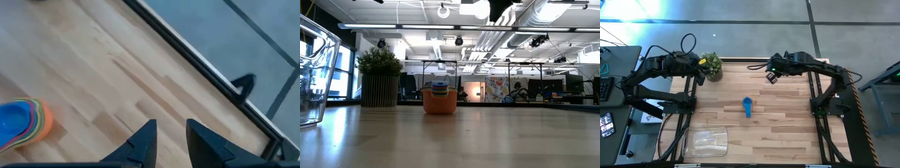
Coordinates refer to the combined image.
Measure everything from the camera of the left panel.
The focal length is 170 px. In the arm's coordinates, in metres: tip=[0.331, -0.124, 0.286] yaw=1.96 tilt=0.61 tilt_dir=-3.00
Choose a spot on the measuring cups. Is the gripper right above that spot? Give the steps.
Measuring cups: at (20, 124)
Spot straight below the gripper: (138, 134)
Offset right in the image ≈ -0.207 m
Offset up in the image ≈ 0.014 m
Image right, in the arm's axes = (cos(yaw), sin(yaw)) = (cos(1.96), sin(1.96)) = (-0.379, 0.925)
Image up, in the arm's axes = (-sin(yaw), cos(yaw)) = (-0.925, -0.379)
Move = offset right * image right + offset up * image up = -0.207 * (-0.379, 0.925) + 0.014 * (-0.925, -0.379) = (0.066, -0.197) m
Goal = tip + move = (0.331, -0.124) + (0.066, -0.197) = (0.397, -0.321) m
Length of the move = sqrt(0.066^2 + (-0.197)^2) = 0.208 m
Lined up (within 0.02 m)? 0.208 >= 0.02, so no
